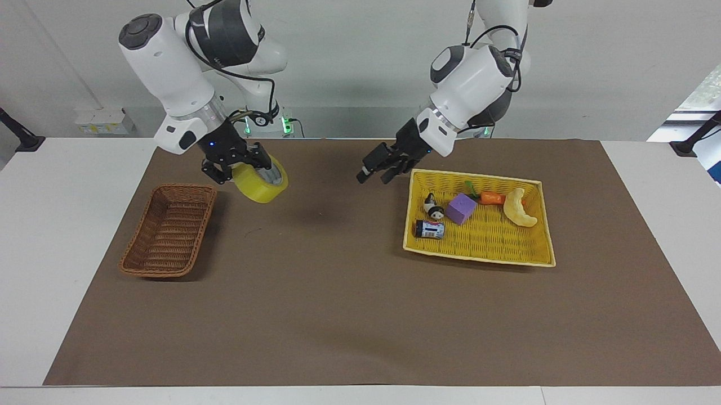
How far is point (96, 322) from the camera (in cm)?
85.4
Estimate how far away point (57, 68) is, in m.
1.668
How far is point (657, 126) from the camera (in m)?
2.056
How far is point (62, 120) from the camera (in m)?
1.920
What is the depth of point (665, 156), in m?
1.226
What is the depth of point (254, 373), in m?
0.792
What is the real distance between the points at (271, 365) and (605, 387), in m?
0.766
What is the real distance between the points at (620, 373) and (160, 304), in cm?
112.6
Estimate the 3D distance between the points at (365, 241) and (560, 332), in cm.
54.2
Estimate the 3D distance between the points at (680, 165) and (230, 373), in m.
1.561
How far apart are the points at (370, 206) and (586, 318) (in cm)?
64.2
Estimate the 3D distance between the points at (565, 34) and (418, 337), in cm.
156.6
